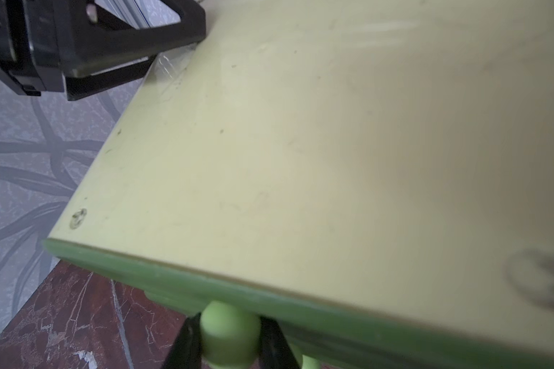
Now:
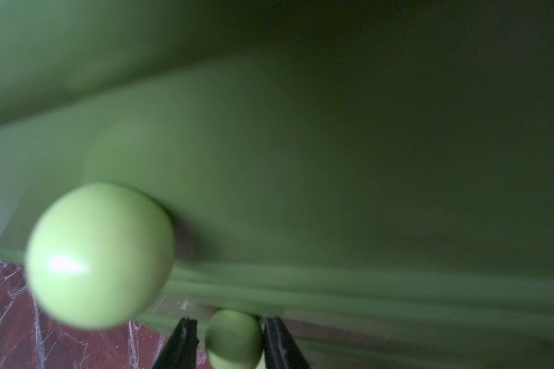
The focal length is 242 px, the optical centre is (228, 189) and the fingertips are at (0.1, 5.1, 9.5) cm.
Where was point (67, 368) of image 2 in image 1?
[140, 329]
